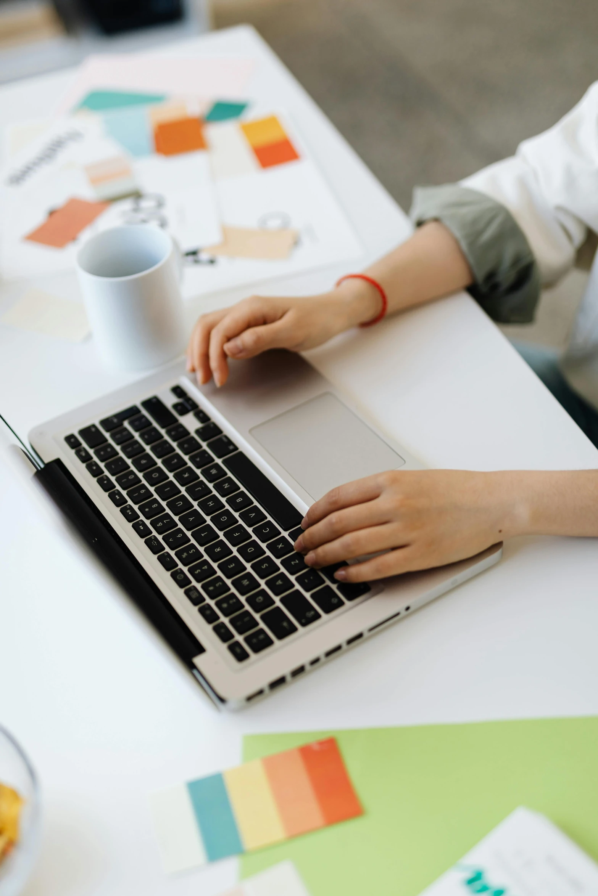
How far apart, point to point, are the silver laptop at <230, 516> and the laptop keyboard at <210, 522>? No need to be exact.
approximately 15 millimeters
How far apart, point to point, are the surface at <177, 757> and the white ceramic mug at <134, 296>? No need to be exact.
approximately 357 millimeters
How far apart, point to point, are the surface at <584, 520> and the color swatch paper at <253, 805>? No need to be exact.
approximately 304 millimeters
How far apart, point to point, are the surface at <279, 229> and the surface at <484, 224>? No need to be exact.
approximately 198 millimeters
Please tell me the depth of the color swatch paper at <253, 805> as seen from the camera. No need to be exact.
approximately 660 millimeters
